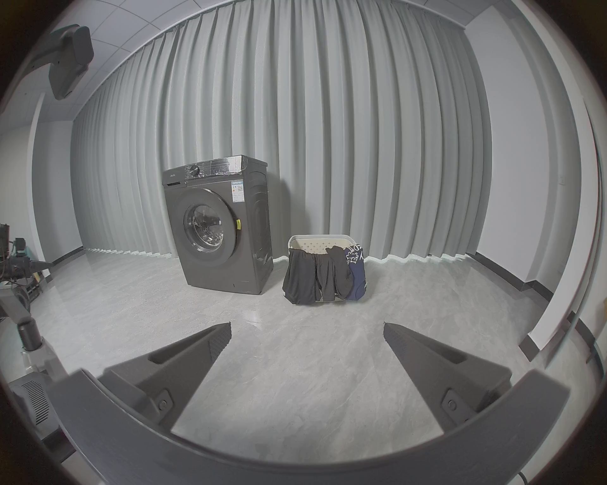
Does the point at (446, 232) lie beyond 300 cm of the camera?
[a] Yes [b] No
b
Answer this for the image: the point at (270, 390) closer to the camera than the point at (335, 157)?
[a] Yes [b] No
a
Which is further into the scene, the point at (336, 386) or the point at (361, 133)?
[a] the point at (336, 386) [b] the point at (361, 133)
b
In this picture, how far from the camera is the point at (259, 239)?
[a] 22.4 cm [b] 47.8 cm [c] 102.1 cm
c
